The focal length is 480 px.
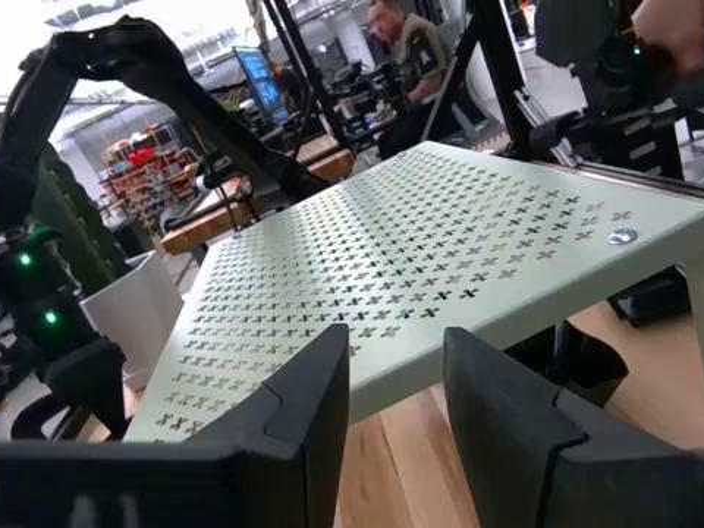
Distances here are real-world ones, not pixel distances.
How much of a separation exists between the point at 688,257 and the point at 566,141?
0.604 m

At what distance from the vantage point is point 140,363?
623 mm

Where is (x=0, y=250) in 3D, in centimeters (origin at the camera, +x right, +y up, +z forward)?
(-32.9, 1.3, 44.7)

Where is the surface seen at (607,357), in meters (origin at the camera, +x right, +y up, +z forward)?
(0.162, -0.059, 0.295)

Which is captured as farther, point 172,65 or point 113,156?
point 113,156

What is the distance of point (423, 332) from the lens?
18.3 cm

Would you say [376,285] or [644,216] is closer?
[644,216]

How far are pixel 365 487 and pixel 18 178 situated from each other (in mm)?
426

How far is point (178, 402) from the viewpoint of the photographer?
0.212 meters

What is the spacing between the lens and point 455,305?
0.589 feet

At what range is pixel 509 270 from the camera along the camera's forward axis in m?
0.185

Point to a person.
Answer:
[402,37]

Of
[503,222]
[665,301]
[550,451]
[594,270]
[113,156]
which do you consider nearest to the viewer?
[550,451]

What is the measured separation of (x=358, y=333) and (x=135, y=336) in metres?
0.498

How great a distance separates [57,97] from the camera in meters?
0.499

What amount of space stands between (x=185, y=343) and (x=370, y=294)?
114 mm

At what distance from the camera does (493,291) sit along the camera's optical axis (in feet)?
0.581

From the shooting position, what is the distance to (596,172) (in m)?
0.630
